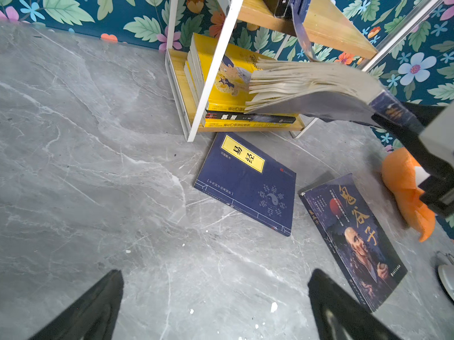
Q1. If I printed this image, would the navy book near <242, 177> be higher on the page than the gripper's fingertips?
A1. yes

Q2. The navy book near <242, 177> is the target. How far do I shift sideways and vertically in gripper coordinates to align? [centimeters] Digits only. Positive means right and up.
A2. [4.9, -7.7]

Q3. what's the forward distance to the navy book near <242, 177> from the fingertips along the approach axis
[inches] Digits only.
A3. 9.6

